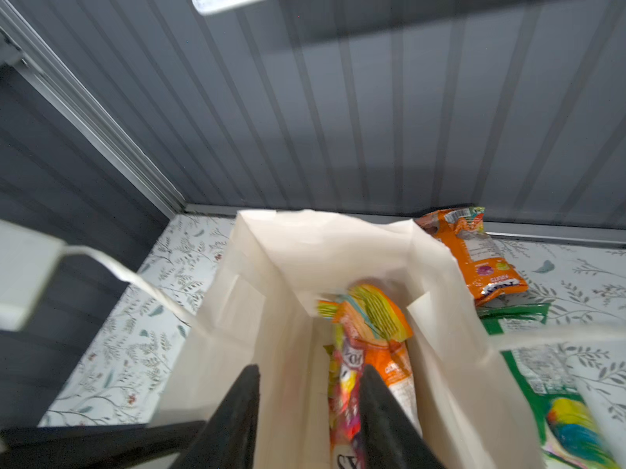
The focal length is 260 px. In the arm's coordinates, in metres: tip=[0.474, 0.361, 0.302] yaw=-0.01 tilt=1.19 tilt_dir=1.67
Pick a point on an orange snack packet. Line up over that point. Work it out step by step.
Orange snack packet: pixel (452, 225)
Spot straight below the gripper: (376, 439)
Offset right in the image ≈ 0.157 m
Offset up in the image ≈ 0.233 m
Image right, in the arm's axes = (cos(yaw), sin(yaw)) = (cos(-0.01), sin(-0.01)) = (1.000, -0.010)
Image up, in the arm's axes = (-sin(yaw), cos(yaw)) = (0.010, 1.000)
Move = offset right × image right + offset up × image up = 0.157 × (1.000, -0.010) + 0.233 × (0.010, 1.000) = (0.159, 0.231) m
Goal = tip + move = (0.474, 0.361) + (0.159, 0.231) = (0.633, 0.592) m
Distance to move = √(0.159² + 0.231²) = 0.280 m
Lined up before the move (within 0.02 m)? 0.280 ≥ 0.02, so no
